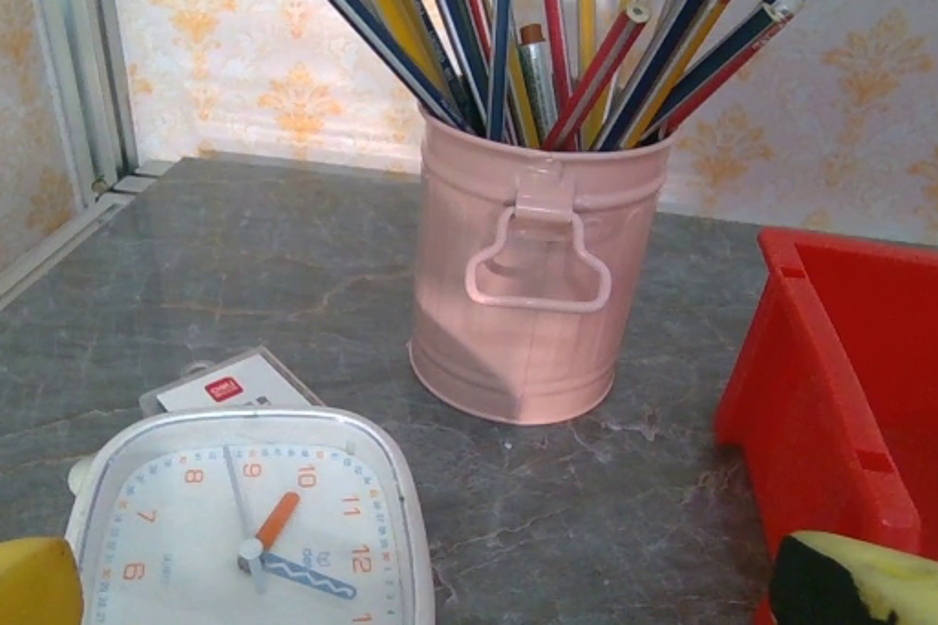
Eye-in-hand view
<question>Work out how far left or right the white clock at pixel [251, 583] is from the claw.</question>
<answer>left by 4.1cm</answer>
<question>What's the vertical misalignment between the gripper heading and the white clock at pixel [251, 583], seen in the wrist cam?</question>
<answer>down by 6.9cm</answer>
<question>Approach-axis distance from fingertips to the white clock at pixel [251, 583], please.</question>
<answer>6.3cm</answer>
